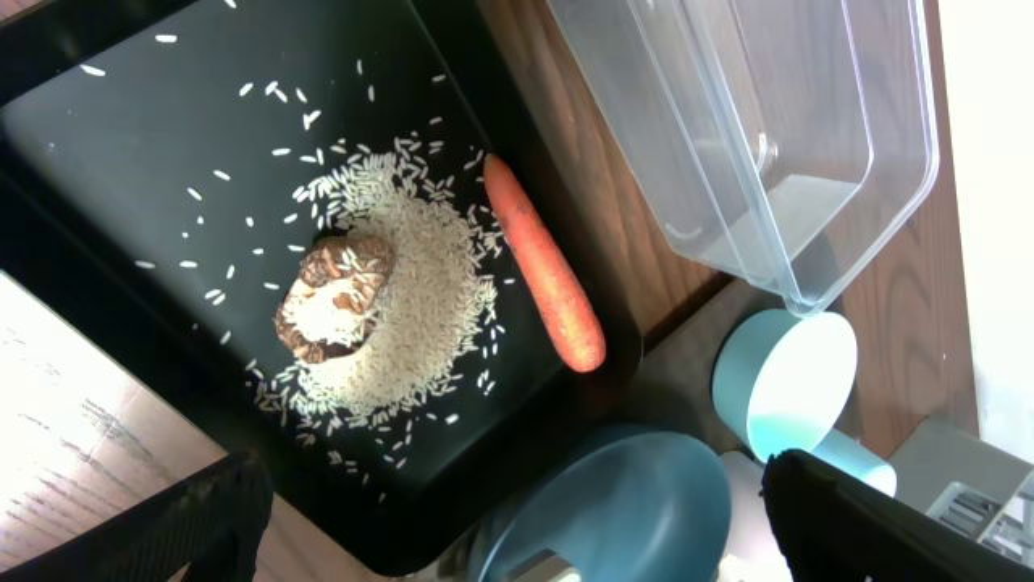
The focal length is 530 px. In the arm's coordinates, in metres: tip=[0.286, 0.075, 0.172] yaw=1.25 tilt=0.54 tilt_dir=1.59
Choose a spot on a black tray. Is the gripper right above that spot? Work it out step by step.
Black tray: at (120, 138)
Spot straight below the gripper: (341, 277)
Offset right in the picture ≈ -0.072 m
Offset up in the picture ≈ 0.057 m
Picture right, in the arm's axes = (cos(yaw), sin(yaw)) = (cos(1.25), sin(1.25)) = (0.315, 0.949)
Picture up, in the arm's axes = (-sin(yaw), cos(yaw)) = (-0.949, 0.315)
Move = offset right * picture right + offset up * picture up = -0.072 * (0.315, 0.949) + 0.057 * (-0.949, 0.315) = (-0.077, -0.050) m
Target = tip + move = (0.286, 0.075) + (-0.077, -0.050) = (0.209, 0.025) m
Length of the move = sqrt((-0.077)^2 + (-0.050)^2) = 0.092 m
Lined up (within 0.02 m)? 0.092 >= 0.02, so no
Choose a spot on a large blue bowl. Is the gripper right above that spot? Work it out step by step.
Large blue bowl: at (630, 510)
Spot straight below the gripper: (341, 277)
Offset right in the picture ≈ 0.194 m
Offset up in the picture ≈ -0.204 m
Picture right, in the arm's axes = (cos(yaw), sin(yaw)) = (cos(1.25), sin(1.25)) = (0.315, 0.949)
Picture up, in the arm's axes = (-sin(yaw), cos(yaw)) = (-0.949, 0.315)
Move = offset right * picture right + offset up * picture up = 0.194 * (0.315, 0.949) + (-0.204) * (-0.949, 0.315) = (0.255, 0.120) m
Target = tip + move = (0.286, 0.075) + (0.255, 0.120) = (0.541, 0.195) m
Length of the move = sqrt(0.255^2 + 0.120^2) = 0.282 m
Lined up (within 0.02 m)? 0.282 >= 0.02, so no
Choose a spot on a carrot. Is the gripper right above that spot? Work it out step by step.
Carrot: at (561, 301)
Spot straight below the gripper: (341, 277)
Offset right in the picture ≈ 0.114 m
Offset up in the picture ≈ -0.026 m
Picture right, in the arm's axes = (cos(yaw), sin(yaw)) = (cos(1.25), sin(1.25)) = (0.315, 0.949)
Picture up, in the arm's axes = (-sin(yaw), cos(yaw)) = (-0.949, 0.315)
Move = offset right * picture right + offset up * picture up = 0.114 * (0.315, 0.949) + (-0.026) * (-0.949, 0.315) = (0.061, 0.100) m
Target = tip + move = (0.286, 0.075) + (0.061, 0.100) = (0.347, 0.175) m
Length of the move = sqrt(0.061^2 + 0.100^2) = 0.117 m
Lined up (within 0.02 m)? 0.117 >= 0.02, so no
